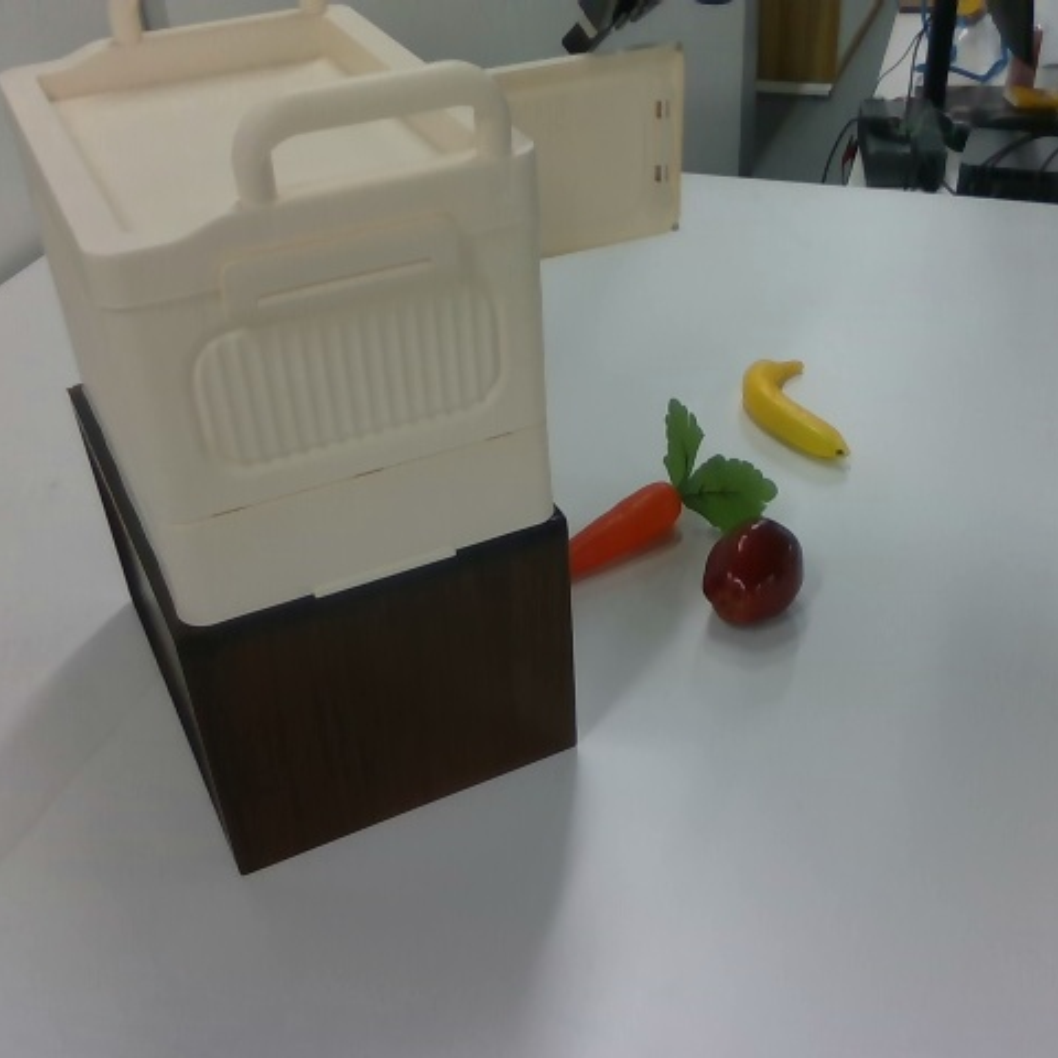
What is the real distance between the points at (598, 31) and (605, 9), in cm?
5.7
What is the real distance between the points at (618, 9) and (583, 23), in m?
0.035
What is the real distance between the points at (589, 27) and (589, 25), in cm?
0.2
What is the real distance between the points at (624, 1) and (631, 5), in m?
0.007
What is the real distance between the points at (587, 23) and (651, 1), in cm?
5.3
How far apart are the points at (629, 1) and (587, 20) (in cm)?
4.0
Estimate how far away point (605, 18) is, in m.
1.026
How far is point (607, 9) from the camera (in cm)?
101.0
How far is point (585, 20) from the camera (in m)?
1.059
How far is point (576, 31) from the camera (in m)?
1.067
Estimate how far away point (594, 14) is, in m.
1.033
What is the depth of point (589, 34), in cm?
106.1
